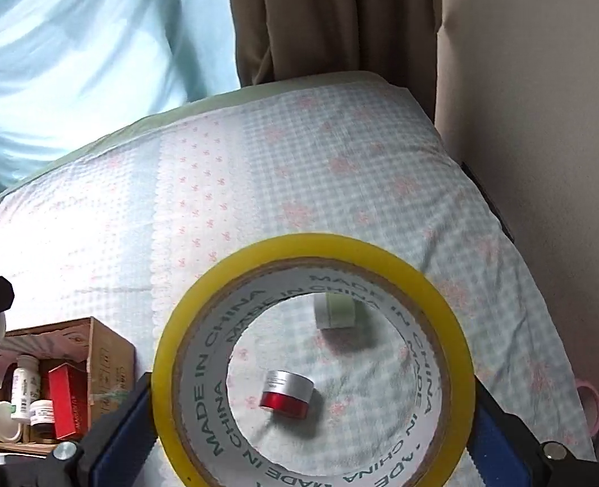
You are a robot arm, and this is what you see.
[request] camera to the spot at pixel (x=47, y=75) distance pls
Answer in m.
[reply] 0.743 metres
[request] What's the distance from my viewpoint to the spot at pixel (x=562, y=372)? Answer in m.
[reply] 0.309 metres
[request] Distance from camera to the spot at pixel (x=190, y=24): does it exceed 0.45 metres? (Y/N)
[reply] Y
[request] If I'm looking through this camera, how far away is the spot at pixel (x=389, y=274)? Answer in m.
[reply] 0.093 metres
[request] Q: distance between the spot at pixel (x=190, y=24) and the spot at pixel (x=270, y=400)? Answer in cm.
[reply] 94.6 centimetres
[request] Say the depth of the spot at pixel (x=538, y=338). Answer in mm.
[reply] 339 millimetres
